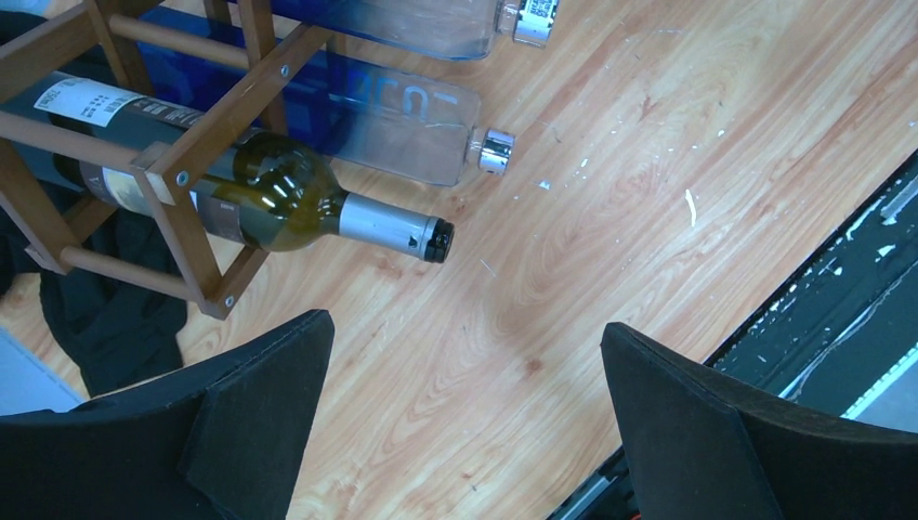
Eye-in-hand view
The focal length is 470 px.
Prompt: Along the gripper's pointing direction, would the wine bottle @ <272, 203> lie beyond a 0.09 meters advance?
Response: yes

Prompt: Give me the fingertip distance to the wine rack @ <167, 167>.
Response: about 0.166 meters

Prompt: What's the approach distance from the fingertips to the black cloth @ <116, 322>?
Response: about 0.146 meters

Prompt: Relative to the hand, does the black cloth @ <116, 322> fall on the left or right?
Response: left

Prompt: Find the left/right offset of the wine bottle @ <272, 203> relative to the tips of the gripper.
Response: left by 0.116 meters

